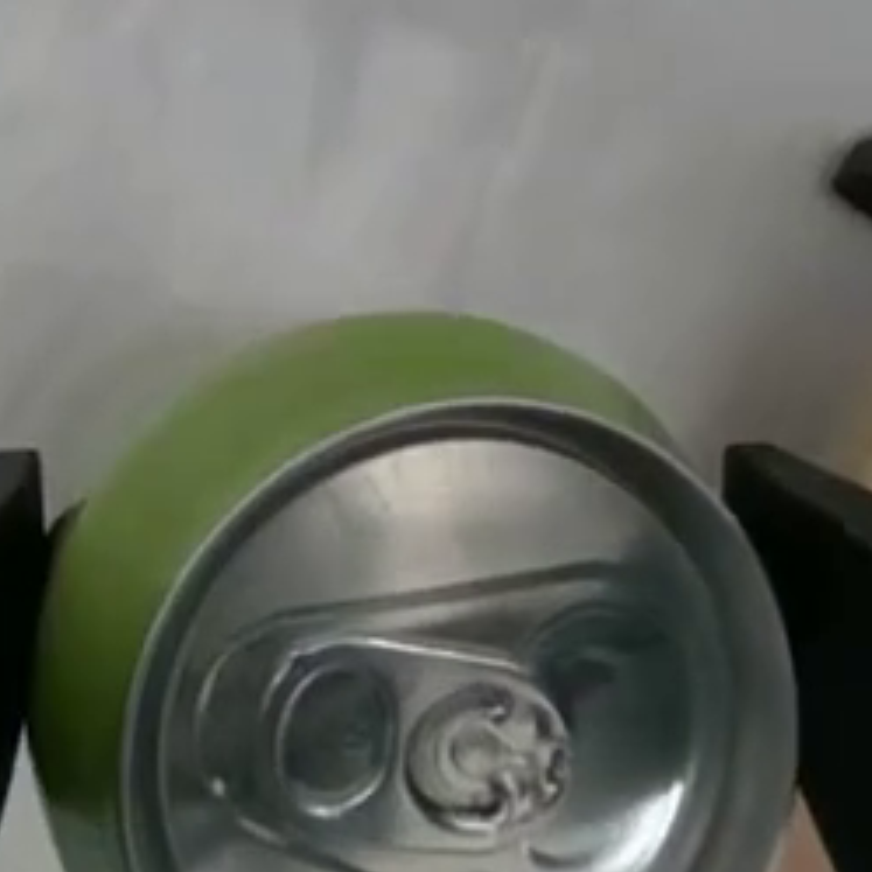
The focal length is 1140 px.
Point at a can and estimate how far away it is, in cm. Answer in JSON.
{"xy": [411, 723], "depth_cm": 8.9}
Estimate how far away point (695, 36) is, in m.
0.222
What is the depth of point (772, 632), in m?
0.091
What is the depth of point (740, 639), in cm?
9.2
